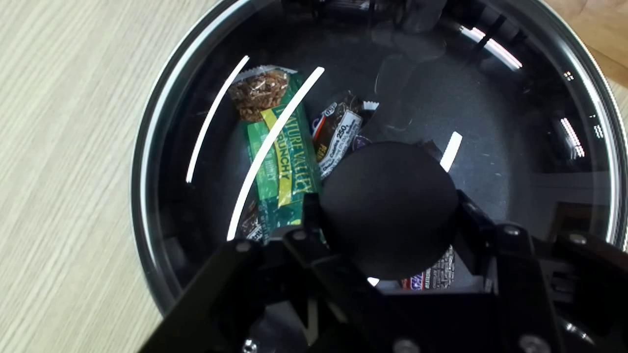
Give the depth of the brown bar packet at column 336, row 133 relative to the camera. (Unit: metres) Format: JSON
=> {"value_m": 0.242}
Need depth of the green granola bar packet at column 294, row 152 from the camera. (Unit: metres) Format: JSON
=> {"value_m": 0.226}
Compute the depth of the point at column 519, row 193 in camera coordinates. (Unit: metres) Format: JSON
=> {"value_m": 0.251}
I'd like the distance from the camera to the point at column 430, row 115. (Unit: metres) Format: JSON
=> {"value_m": 0.261}
